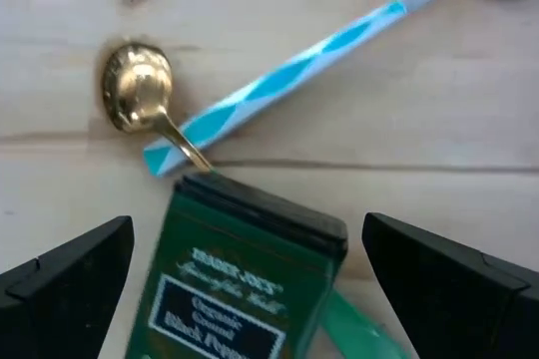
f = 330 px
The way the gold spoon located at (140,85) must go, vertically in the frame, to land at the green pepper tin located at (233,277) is down.
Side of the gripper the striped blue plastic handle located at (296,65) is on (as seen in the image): right
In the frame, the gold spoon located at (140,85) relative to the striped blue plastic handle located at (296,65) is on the left.
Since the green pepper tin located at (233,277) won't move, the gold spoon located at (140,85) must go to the right in the image to meet it.
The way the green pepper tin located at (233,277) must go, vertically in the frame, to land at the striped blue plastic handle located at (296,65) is up.
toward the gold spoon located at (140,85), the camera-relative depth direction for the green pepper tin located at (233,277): farther
